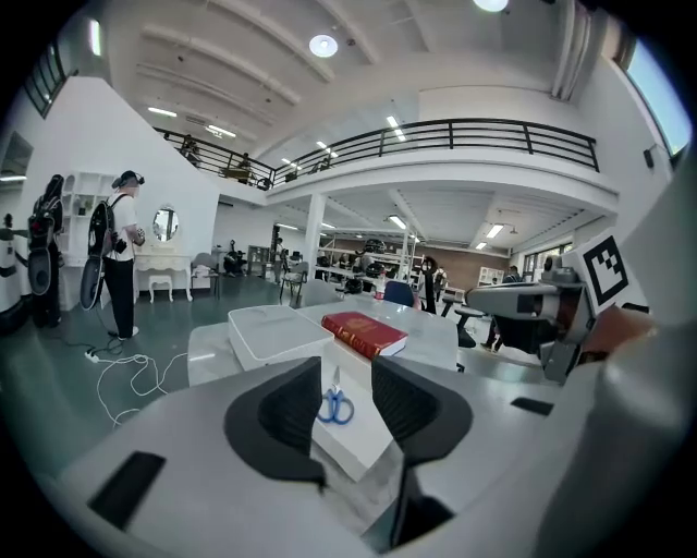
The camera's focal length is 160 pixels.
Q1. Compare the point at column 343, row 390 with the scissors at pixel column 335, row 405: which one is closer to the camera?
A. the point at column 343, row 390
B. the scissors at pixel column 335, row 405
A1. B.

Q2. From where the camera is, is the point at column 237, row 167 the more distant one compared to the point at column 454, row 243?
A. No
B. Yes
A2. A.

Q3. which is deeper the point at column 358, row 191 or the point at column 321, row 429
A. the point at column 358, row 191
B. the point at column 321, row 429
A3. A.

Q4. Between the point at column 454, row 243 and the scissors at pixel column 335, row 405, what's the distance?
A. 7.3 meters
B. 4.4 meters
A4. A.

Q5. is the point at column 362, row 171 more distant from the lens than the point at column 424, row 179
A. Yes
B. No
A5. A.

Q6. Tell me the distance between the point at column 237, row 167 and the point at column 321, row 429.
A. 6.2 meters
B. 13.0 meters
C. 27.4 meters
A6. A.

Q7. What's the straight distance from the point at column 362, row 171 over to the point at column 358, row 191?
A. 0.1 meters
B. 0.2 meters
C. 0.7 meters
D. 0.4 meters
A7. D.

